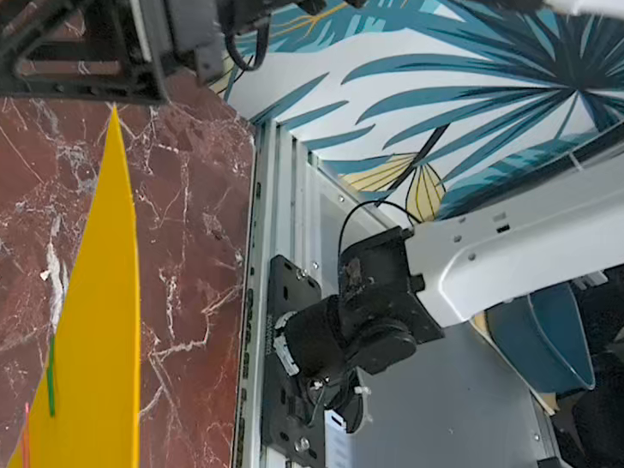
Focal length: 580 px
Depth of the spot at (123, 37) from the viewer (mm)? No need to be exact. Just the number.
242
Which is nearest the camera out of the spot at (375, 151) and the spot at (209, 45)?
spot at (209, 45)
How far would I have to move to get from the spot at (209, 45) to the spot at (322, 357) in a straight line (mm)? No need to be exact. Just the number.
337
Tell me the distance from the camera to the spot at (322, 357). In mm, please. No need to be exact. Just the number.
538
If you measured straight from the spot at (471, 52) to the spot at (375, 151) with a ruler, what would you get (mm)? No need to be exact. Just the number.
155
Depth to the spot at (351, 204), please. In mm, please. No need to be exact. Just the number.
846
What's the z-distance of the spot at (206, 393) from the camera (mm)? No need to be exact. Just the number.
471
